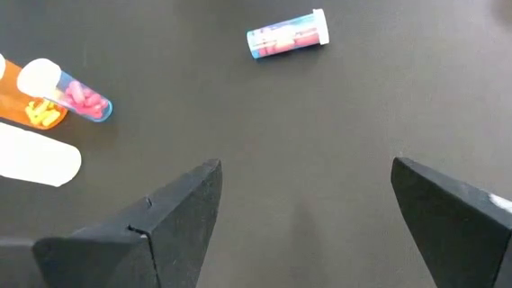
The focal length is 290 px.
Prompt: Does the white cap at pixel <39, 76> lie left or right of the jaws?
Response: left

Prompt: Tell the distance of the fingers tips to the orange bottle at pixel <24, 109>.
Response: about 260 mm

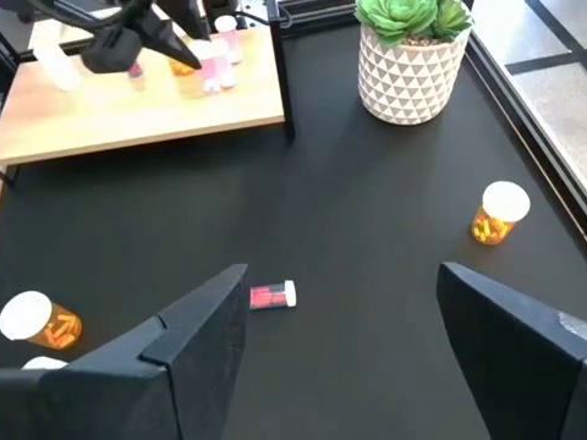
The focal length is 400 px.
Prompt: Does the white cap at pixel <26, 313> lie left or right of the jaws?
Response: left

